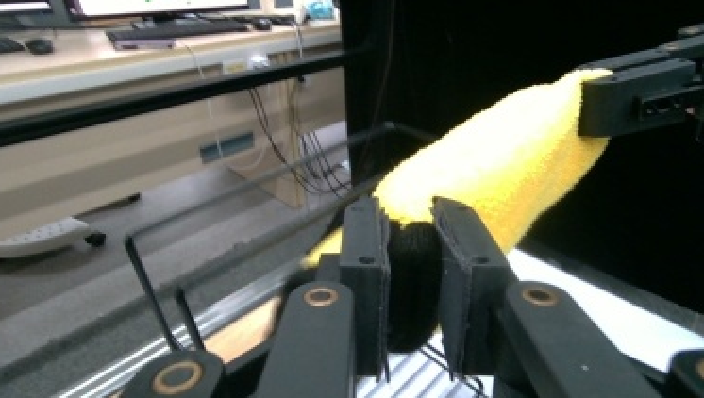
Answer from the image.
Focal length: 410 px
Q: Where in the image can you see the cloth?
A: (502,161)
